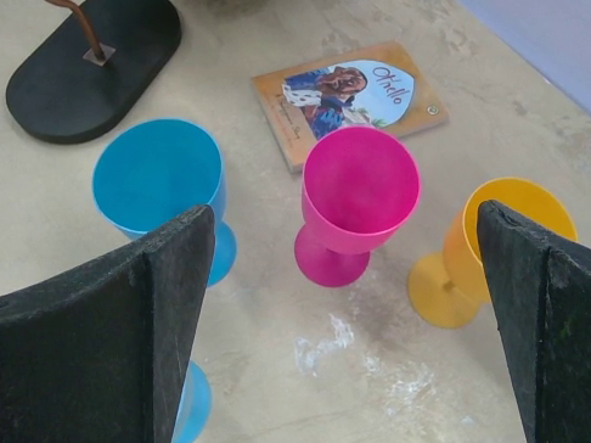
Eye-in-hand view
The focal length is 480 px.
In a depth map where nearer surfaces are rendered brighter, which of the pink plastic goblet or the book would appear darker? the book
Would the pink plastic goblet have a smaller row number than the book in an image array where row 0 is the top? no
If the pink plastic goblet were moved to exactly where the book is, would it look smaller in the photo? yes
